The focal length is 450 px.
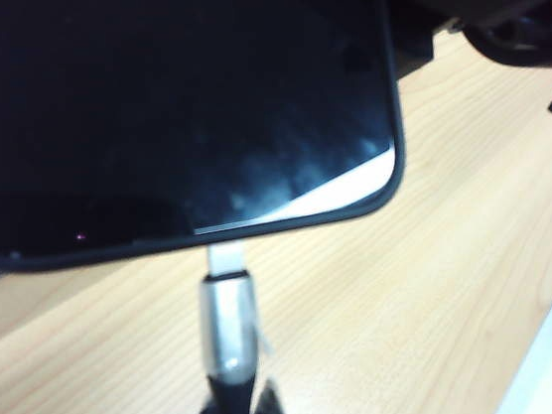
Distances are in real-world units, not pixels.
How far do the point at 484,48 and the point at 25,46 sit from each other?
0.112 meters

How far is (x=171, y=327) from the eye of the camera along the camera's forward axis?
187mm

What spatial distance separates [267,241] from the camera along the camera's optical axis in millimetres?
228

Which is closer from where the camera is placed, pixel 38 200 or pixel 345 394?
pixel 38 200

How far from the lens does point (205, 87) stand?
7.8cm

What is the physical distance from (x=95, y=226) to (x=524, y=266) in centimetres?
32.8

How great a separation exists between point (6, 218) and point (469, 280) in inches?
10.94

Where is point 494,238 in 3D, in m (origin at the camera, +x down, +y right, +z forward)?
(0.023, 0.157, 0.319)

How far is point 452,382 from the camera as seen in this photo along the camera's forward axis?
244 millimetres

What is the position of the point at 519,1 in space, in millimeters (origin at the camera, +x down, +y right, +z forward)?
(-37, 44, 81)

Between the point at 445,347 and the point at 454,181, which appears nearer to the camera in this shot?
the point at 445,347

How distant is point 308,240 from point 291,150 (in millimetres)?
161

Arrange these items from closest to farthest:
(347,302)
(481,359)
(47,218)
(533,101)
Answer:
(47,218) < (347,302) < (481,359) < (533,101)

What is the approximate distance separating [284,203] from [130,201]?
0.085ft

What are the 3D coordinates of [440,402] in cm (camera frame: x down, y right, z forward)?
(10.3, 8.7, 23.5)

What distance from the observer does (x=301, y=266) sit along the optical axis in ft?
0.757

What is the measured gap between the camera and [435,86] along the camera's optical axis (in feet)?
1.214

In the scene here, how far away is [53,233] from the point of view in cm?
6.8

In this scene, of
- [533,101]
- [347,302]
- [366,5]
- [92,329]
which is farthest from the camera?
[533,101]

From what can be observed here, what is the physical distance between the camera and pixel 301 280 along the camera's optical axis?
0.227 metres

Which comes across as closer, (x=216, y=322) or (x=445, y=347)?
(x=216, y=322)

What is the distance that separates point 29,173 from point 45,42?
20 mm

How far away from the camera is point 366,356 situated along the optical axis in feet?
0.740
